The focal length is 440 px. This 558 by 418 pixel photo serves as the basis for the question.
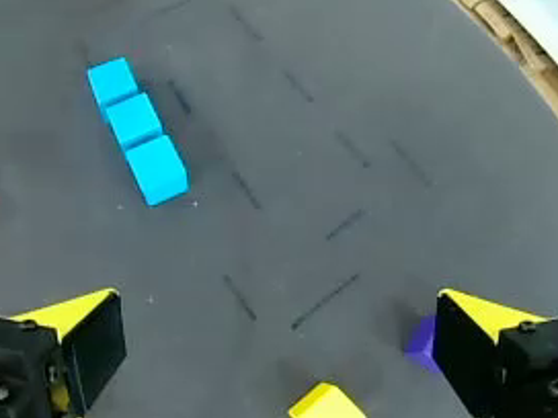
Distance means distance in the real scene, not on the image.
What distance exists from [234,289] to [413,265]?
12.2 cm

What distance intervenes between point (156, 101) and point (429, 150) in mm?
212

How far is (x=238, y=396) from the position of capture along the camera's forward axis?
249 millimetres

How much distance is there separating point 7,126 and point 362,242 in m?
0.277

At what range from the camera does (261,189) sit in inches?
11.59

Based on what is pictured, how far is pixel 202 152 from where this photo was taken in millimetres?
297

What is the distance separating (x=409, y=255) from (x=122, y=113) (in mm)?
217

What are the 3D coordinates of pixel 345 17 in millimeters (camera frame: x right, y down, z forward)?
(59, -170, 356)

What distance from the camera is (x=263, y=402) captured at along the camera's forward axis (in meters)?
0.250

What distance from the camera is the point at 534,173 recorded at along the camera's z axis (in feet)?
1.077

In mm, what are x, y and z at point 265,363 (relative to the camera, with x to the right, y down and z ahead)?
(-9, 97, 258)

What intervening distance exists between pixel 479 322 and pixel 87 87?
12.24 inches

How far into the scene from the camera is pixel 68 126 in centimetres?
29.0

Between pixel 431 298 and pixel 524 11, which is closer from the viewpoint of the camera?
pixel 431 298

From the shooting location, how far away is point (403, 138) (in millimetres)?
322

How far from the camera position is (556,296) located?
0.295 metres

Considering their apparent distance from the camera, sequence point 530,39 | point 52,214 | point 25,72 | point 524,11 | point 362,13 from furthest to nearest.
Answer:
1. point 530,39
2. point 524,11
3. point 362,13
4. point 25,72
5. point 52,214

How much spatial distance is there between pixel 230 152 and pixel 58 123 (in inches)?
5.22

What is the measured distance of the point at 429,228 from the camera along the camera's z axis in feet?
0.986

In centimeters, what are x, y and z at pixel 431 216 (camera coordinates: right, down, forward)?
(11.1, 0.7, 30.4)

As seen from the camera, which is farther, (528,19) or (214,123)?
(528,19)

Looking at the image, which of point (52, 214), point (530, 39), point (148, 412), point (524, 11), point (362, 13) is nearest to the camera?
point (148, 412)

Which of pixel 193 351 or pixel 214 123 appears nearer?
pixel 193 351
